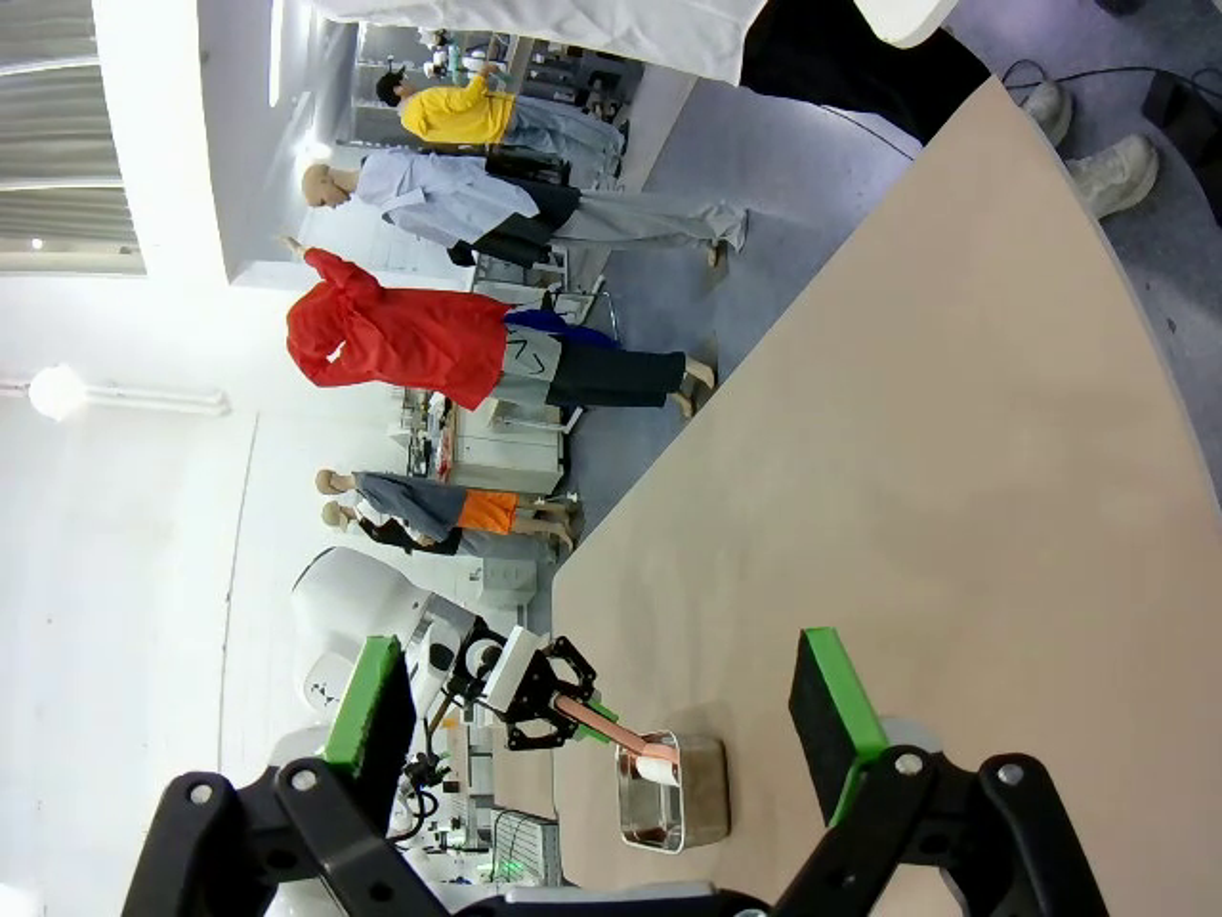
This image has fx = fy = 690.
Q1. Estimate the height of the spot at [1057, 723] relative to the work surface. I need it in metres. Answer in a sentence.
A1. Its height is 0.000 metres.

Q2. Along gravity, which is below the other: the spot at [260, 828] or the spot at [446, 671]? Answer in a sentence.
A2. It's the spot at [446, 671].

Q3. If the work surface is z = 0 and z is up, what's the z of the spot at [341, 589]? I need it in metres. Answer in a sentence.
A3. Its height is 0.377 metres.

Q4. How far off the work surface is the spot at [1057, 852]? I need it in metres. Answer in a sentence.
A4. It's 0.257 metres up.

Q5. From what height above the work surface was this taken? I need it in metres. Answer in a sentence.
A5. It's 0.342 metres up.

